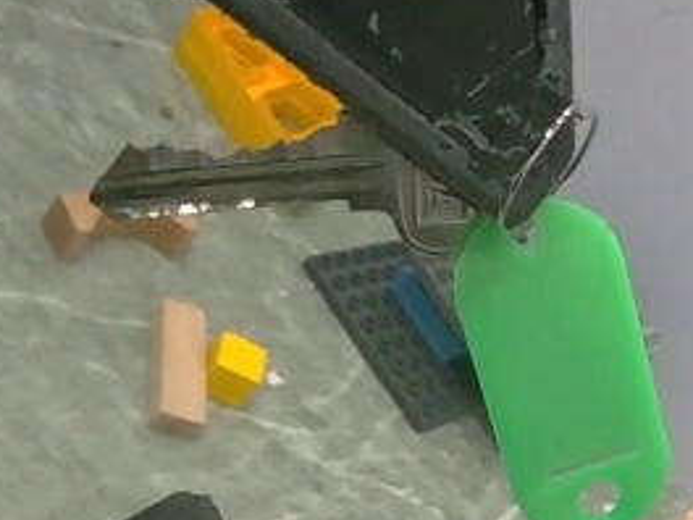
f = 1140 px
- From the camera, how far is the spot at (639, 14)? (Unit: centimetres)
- Somewhere near 75.3cm.
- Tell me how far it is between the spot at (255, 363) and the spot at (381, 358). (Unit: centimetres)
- Somewhere around 11.2cm.
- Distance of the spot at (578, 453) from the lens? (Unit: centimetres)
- Maybe 14.4cm.
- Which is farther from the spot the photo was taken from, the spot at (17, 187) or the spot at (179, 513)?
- The spot at (17, 187) is farther.
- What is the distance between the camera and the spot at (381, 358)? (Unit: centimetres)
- The camera is 69.1cm from the spot at (381, 358).
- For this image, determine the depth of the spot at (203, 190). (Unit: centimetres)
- 13.3cm or so.
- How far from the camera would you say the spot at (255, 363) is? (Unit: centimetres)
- Its depth is about 60.3cm.
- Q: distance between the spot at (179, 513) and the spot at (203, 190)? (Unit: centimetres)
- Just about 3.8cm.
